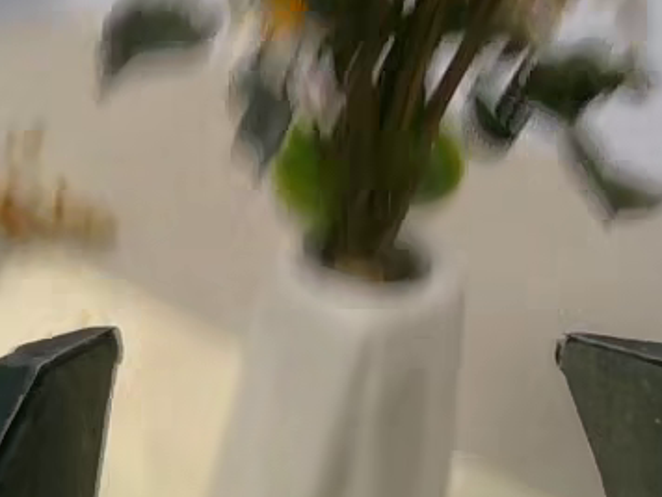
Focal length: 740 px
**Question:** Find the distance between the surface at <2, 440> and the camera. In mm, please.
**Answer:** 63 mm

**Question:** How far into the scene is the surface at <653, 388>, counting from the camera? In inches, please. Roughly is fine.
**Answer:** 3 in

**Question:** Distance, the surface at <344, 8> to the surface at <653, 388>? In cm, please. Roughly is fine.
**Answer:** 9 cm

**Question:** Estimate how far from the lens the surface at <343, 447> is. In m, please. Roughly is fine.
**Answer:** 0.17 m

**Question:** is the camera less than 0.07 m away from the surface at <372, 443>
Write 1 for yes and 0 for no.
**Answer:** 0

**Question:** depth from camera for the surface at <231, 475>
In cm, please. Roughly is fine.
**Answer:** 19 cm

